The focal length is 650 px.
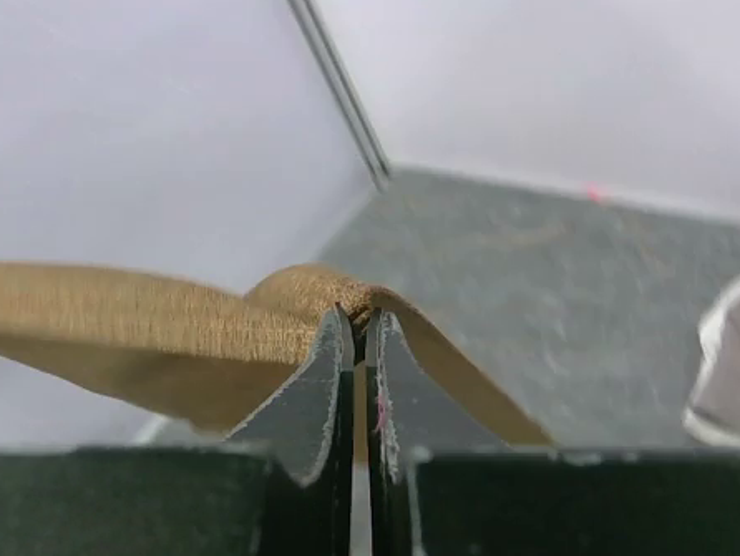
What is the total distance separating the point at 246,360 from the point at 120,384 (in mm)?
47

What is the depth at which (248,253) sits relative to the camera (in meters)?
1.041

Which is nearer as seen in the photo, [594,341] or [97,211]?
[594,341]

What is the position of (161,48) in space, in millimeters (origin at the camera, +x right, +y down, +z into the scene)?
(-279, -307, 850)

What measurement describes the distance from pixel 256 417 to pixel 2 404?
2.867ft

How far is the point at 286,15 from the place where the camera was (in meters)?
0.974

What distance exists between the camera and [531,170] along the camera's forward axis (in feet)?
3.116

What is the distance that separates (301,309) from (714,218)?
2.481 ft

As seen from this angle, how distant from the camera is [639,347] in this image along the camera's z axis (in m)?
0.701

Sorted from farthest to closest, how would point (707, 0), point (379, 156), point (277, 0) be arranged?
point (379, 156) → point (277, 0) → point (707, 0)

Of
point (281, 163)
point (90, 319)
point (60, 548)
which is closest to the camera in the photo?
point (60, 548)

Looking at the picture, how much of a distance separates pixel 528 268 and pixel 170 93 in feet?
1.767

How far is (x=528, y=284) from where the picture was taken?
0.823 metres

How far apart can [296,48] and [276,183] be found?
0.706 ft

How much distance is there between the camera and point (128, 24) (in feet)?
2.658

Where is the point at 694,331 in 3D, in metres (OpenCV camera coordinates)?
(0.345, 0.056, 0.690)

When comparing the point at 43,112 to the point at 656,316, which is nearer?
the point at 656,316

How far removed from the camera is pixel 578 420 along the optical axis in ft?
2.206

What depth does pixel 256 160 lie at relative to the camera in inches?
39.67

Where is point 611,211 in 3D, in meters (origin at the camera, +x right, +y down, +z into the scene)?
(0.321, -0.089, 0.855)

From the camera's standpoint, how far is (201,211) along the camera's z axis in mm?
961

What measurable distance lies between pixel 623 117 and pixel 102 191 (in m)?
0.670

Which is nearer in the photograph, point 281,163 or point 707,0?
point 707,0
